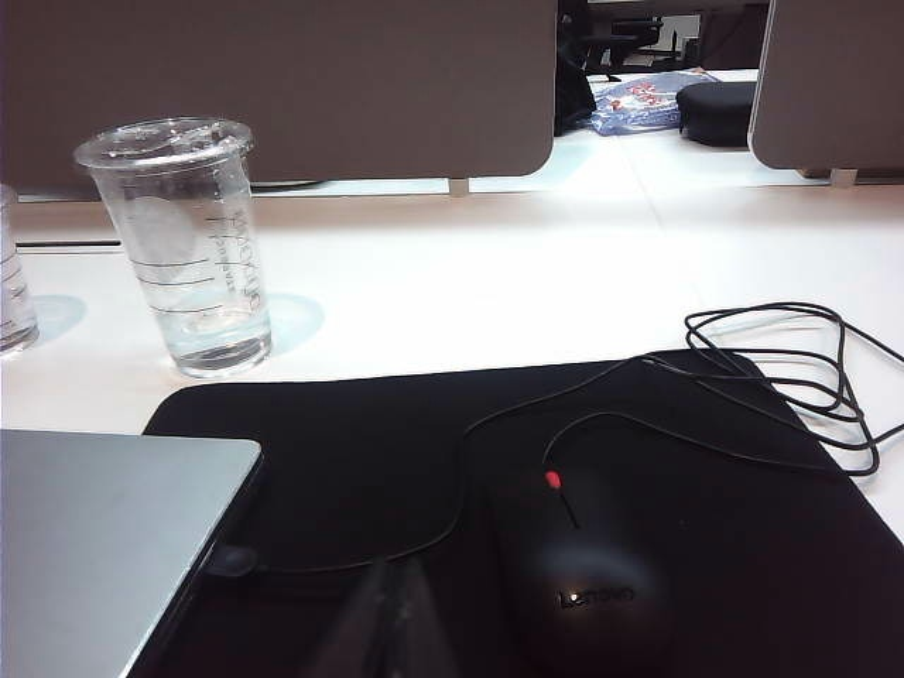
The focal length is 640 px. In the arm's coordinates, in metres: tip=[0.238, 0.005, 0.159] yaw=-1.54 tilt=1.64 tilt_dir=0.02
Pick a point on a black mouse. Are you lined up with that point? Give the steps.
Black mouse: at (585, 586)
Spot straight below the gripper: below the image
Gap right in the image ~ 0.048 m
Gap up in the image ~ 0.093 m
Image right, in the arm's axes = (cos(yaw), sin(yaw)) = (cos(-1.54), sin(-1.54)) = (0.031, -1.000)
Image up, in the arm's axes = (-sin(yaw), cos(yaw)) = (1.000, 0.031)
Move = gap right * image right + gap up * image up = 0.048 * (0.031, -1.000) + 0.093 * (1.000, 0.031) = (0.094, -0.045) m
New position = tip + move = (0.238, 0.005) + (0.094, -0.045) = (0.332, -0.040) m
Length of the move = sqrt(0.094**2 + (-0.045)**2) = 0.104 m
Lined up (within 0.02 m)? 0.104 >= 0.02, so no
